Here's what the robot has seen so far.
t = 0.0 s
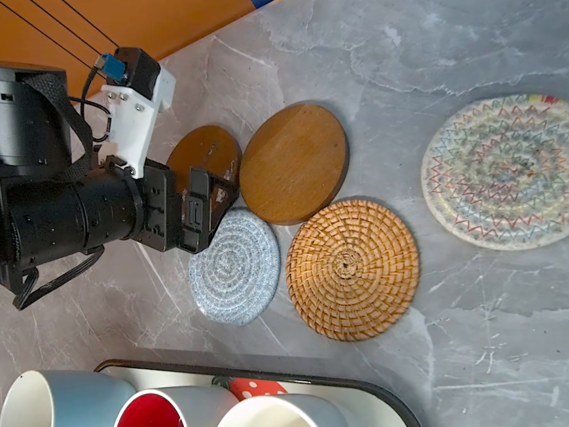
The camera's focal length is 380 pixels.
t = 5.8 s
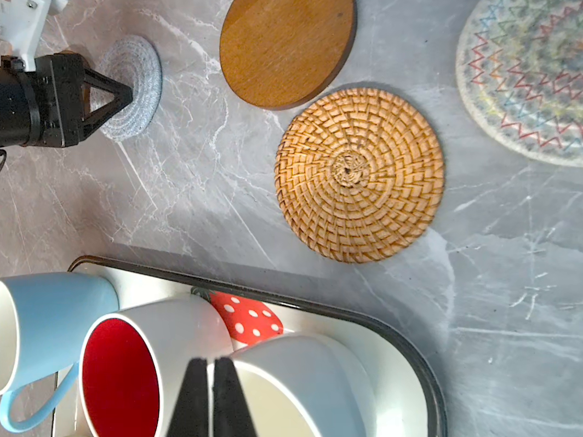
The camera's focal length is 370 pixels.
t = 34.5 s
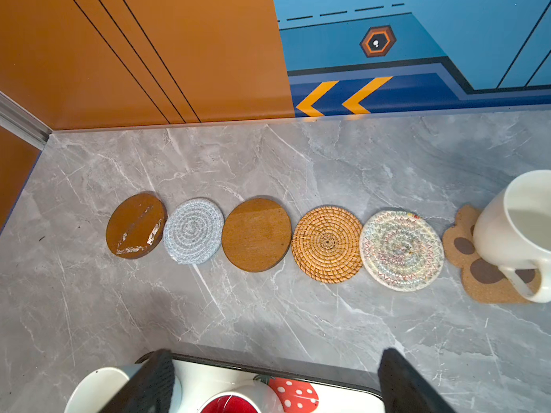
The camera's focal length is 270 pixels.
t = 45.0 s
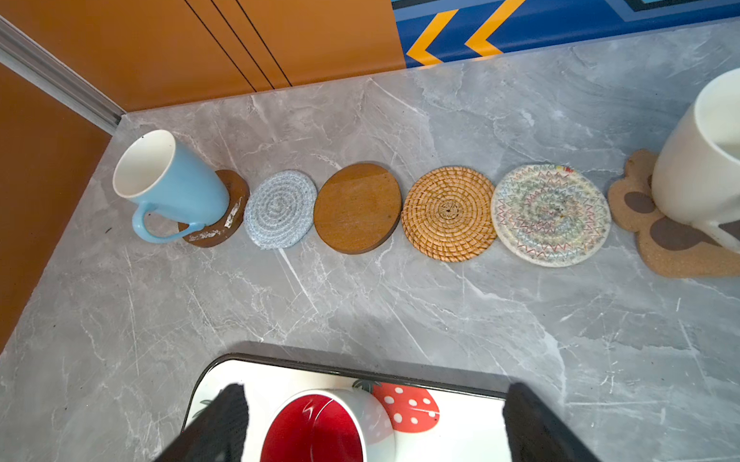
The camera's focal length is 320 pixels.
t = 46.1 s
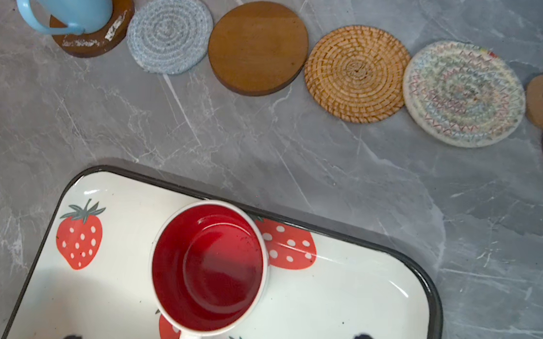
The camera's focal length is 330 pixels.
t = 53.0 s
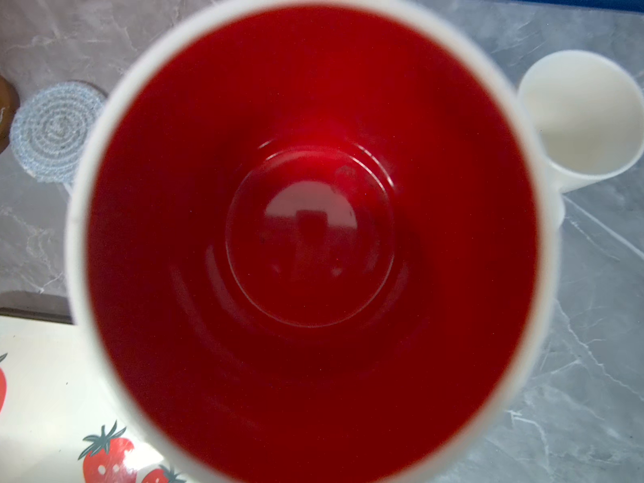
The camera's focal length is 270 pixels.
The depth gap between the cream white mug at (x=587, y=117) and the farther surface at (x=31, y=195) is 57 mm.
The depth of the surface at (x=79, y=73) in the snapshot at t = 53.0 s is 279 mm.
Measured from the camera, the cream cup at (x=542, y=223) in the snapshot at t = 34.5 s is 292 mm away.
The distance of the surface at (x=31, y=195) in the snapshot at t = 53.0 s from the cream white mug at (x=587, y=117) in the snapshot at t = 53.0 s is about 490 mm.
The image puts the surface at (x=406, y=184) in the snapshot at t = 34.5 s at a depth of 398 mm.
